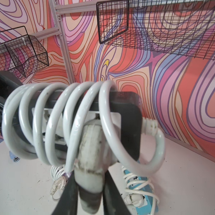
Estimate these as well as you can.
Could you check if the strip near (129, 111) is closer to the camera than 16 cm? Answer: Yes
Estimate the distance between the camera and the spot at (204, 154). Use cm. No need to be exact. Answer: 52 cm
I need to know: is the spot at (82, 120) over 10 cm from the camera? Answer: No
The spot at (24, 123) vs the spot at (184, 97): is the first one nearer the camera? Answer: Yes
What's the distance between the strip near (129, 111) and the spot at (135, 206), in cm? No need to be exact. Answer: 36 cm
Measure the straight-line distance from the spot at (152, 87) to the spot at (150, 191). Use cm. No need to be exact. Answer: 36 cm
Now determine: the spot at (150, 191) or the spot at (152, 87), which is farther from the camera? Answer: The spot at (152, 87)
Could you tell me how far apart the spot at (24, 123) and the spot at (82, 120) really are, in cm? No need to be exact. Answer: 5 cm
